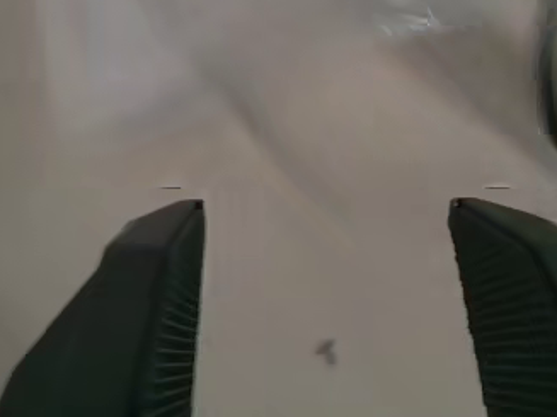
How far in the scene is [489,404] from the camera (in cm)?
8.7

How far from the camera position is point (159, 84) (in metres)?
0.234

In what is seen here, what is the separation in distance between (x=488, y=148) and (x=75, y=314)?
23.5 centimetres

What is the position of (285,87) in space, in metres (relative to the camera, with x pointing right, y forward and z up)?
(0.003, 0.255, 0.046)

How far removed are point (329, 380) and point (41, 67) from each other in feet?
0.459

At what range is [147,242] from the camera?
8.1 centimetres

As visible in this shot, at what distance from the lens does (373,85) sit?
0.273 metres

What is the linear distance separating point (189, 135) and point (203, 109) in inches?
0.51

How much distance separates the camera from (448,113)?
0.280 m

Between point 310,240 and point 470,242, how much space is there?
0.124 meters

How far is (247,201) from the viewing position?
0.725 feet

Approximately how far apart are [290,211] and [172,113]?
0.174ft

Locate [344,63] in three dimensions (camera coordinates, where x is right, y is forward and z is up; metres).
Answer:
(0.027, 0.274, 0.060)

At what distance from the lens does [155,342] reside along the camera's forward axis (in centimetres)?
6.7

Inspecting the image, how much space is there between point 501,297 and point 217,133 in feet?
0.528

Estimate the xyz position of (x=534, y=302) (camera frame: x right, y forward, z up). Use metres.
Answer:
(0.028, 0.075, -0.010)

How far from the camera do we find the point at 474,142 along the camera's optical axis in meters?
0.275

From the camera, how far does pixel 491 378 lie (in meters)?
0.087
